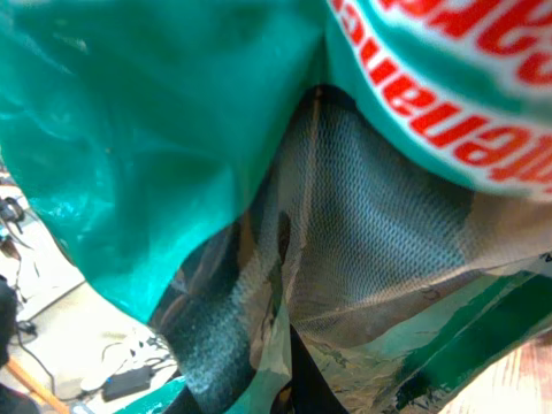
What's the camera's distance to pixel 504,395?
A: 719 millimetres B: 328 millimetres
B
Distance of pixel 213,323 from the lens?
A: 66 millimetres B: 39 millimetres C: 23 millimetres
A
Which of pixel 281,358 and pixel 461,397 is the camera farther from?
A: pixel 461,397 B: pixel 281,358
A
Tell me the distance from the camera to pixel 52,366.
A: 770 millimetres B: 1679 millimetres
B
what depth is pixel 524,383 at
A: 567 millimetres B: 965 millimetres C: 196 millimetres D: 333 millimetres
D
Tell me the distance from the camera to pixel 113,391.
A: 2744 millimetres B: 1488 millimetres
B
